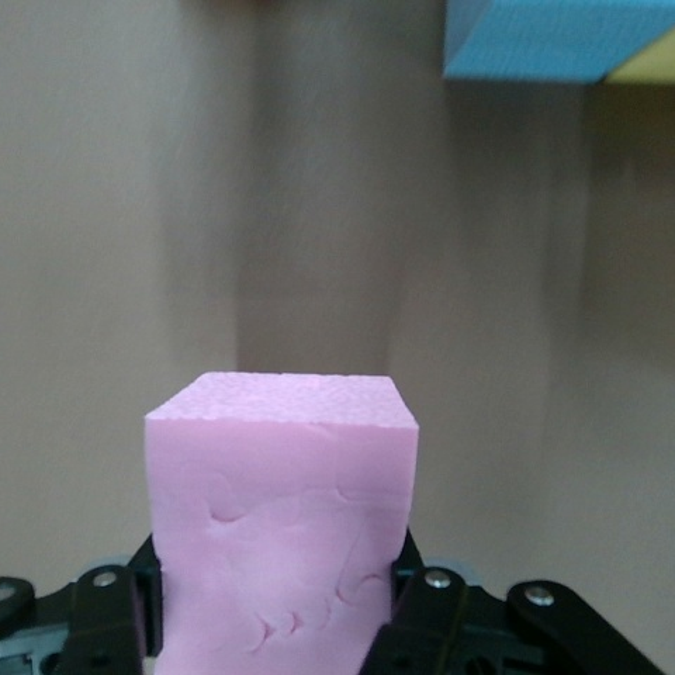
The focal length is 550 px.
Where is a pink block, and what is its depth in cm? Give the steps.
Location: (281, 474)
Edges: (152, 523), (407, 523)
Size in the image = 407 - 152 = 255 px
Real size ≈ 5.7 cm
Depth = focal length · real size / size in the image = 550 · 5.7 / 255 = 12.3 cm
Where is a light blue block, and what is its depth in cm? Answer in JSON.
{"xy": [573, 41], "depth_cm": 17.5}
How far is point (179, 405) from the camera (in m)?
0.128
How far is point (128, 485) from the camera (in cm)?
23.0
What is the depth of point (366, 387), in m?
0.162
